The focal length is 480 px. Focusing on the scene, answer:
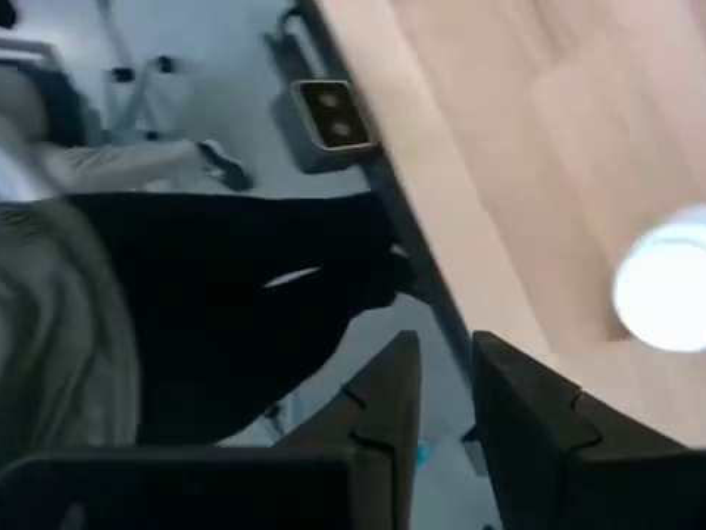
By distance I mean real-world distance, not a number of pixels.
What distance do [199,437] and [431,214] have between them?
0.403m

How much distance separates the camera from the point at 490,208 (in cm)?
25.1

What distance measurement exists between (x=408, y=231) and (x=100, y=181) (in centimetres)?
138.5

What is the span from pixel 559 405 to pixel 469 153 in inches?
8.04

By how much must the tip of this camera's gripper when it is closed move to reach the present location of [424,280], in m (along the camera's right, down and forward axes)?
(0.024, -0.009, 0.185)

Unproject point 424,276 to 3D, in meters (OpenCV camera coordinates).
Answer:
(0.045, 0.007, 0.292)

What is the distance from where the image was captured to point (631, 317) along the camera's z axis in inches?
5.78

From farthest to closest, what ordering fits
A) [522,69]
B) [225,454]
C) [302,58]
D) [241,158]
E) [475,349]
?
[241,158], [302,58], [522,69], [475,349], [225,454]

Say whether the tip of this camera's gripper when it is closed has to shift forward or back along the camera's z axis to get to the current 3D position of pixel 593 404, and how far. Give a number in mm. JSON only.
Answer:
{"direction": "back", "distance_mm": 42}

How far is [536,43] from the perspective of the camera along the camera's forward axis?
214 millimetres

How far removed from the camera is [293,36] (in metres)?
0.289

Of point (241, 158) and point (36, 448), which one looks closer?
point (36, 448)

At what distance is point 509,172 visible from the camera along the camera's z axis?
239 mm

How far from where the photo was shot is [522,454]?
7.1cm

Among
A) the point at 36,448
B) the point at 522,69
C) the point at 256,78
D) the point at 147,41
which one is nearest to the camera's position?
the point at 522,69

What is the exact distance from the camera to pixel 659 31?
0.181 metres

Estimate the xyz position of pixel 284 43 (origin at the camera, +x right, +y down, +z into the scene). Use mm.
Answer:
(-39, -129, 281)

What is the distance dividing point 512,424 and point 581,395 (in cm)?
1.2

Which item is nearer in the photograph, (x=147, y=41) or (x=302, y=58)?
(x=302, y=58)

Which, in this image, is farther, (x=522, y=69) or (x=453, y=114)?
(x=453, y=114)

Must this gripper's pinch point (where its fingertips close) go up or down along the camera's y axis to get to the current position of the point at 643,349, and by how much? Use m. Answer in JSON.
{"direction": "down", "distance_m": 0.021}

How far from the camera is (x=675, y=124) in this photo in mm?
184

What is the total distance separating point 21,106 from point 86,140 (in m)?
0.232

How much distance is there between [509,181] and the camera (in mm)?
240

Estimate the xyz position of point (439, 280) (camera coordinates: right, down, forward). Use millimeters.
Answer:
(53, 9, 285)

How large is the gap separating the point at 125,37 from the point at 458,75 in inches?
82.00

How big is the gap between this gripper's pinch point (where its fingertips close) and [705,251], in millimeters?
94
